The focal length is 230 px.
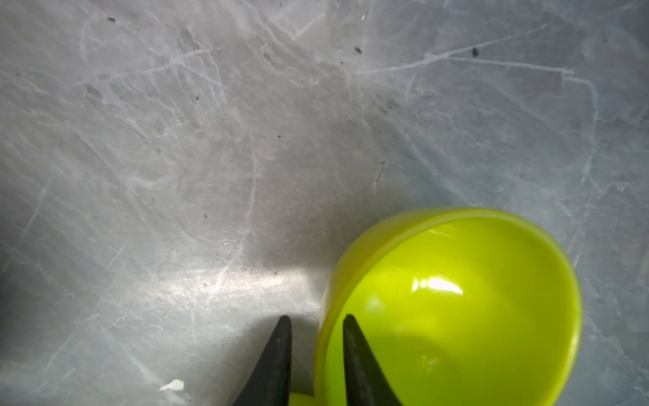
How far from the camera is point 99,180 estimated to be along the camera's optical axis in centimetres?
11.6

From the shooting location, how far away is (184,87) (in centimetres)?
11.4

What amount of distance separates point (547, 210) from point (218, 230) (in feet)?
0.706

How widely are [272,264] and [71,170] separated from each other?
0.361 feet

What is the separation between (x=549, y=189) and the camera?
15.3 centimetres

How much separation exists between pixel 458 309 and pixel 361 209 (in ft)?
0.245

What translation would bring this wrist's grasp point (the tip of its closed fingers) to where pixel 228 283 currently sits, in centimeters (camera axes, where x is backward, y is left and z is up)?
(-3.8, 5.3, 0.5)

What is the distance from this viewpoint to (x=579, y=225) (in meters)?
0.161

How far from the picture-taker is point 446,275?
129mm

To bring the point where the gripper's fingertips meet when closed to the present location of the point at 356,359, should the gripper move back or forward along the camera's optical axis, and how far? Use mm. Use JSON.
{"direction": "back", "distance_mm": 25}

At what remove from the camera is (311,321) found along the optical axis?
0.144 m

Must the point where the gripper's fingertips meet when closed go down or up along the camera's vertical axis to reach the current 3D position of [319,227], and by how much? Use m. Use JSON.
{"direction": "up", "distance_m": 0.034}

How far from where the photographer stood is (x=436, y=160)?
139 millimetres

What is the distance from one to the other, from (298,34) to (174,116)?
7.5cm

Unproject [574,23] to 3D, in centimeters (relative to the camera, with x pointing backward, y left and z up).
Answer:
(-13.7, -15.6, 9.8)

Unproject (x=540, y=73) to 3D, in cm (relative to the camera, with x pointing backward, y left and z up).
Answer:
(-13.9, -13.7, 7.1)

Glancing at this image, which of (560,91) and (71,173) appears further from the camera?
(560,91)

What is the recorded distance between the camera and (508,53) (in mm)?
135

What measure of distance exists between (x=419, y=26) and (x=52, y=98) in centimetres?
18.8

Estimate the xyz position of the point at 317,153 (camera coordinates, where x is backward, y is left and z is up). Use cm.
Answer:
(-12.8, 0.0, 2.4)

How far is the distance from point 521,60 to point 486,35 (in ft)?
0.090

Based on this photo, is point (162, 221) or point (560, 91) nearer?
point (162, 221)

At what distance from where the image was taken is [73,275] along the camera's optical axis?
0.121 m

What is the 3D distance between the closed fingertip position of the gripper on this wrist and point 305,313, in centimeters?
5.1
